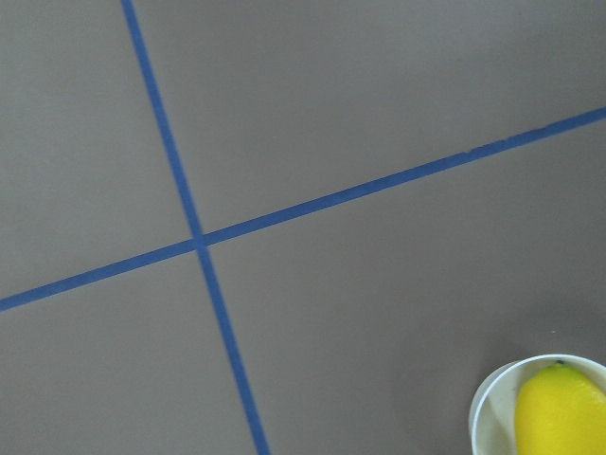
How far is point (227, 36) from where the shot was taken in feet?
1.302

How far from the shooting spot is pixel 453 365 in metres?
0.356

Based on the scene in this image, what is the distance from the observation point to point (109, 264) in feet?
1.254

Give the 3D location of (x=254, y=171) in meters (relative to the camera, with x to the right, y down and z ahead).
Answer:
(-0.043, -0.051, 0.383)

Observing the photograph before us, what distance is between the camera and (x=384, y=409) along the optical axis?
35.6 cm

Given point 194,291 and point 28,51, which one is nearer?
point 194,291

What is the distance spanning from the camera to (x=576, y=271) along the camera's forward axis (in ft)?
1.174

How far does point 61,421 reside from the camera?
0.371 meters

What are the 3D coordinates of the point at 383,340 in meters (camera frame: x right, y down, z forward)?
(0.067, 0.092, 0.362)

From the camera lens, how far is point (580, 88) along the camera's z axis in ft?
1.225

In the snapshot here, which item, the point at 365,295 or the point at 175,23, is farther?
the point at 175,23

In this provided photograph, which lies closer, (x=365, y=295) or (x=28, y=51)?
(x=365, y=295)

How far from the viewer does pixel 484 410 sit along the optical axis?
34.6 centimetres

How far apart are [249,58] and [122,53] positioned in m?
0.117

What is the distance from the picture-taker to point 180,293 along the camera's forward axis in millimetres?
376

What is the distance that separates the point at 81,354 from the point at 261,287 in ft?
0.541

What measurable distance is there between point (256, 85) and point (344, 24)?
3.78 inches

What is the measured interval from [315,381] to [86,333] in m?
0.200

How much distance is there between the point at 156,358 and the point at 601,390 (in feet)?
1.146

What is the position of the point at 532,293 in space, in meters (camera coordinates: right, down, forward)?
(0.187, 0.052, 0.358)

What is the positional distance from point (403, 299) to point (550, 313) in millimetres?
118
